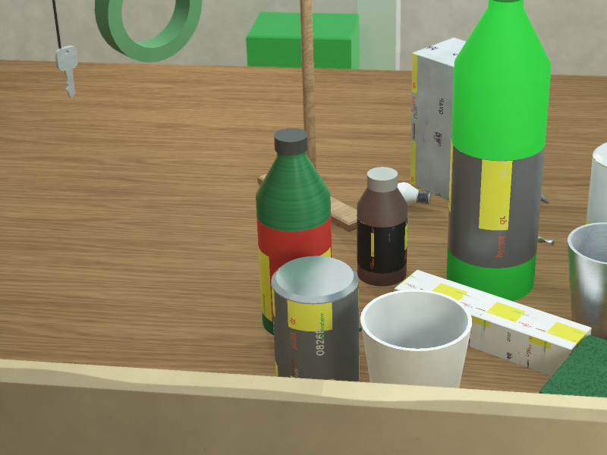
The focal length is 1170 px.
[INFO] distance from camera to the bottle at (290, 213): 103.5 centimetres
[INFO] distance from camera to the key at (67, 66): 105.9 centimetres
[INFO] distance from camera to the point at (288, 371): 100.4 centimetres
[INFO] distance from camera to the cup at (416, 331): 98.2 centimetres
